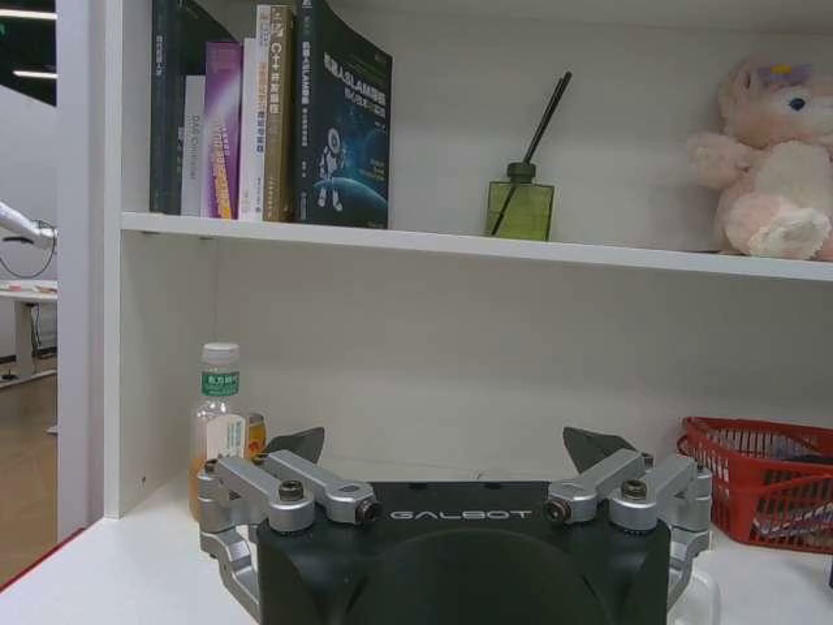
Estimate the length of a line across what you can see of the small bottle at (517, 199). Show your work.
Physical span ~ 8.7 cm
Edge pixels: (488, 197), (551, 203)
Span in the image = sqrt((551 - 488)**2 + (203 - 197)**2) = 63 px
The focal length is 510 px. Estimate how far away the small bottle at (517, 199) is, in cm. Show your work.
Depth = focal length * physical span / span in the image = 510 * 8.7 / 63 = 70.4 cm
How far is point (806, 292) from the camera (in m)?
0.74
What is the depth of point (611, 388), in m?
0.77
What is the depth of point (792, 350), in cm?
74.7
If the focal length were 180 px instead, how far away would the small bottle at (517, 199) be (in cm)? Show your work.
Depth = focal length * physical span / span in the image = 180 * 8.7 / 63 = 24.9 cm
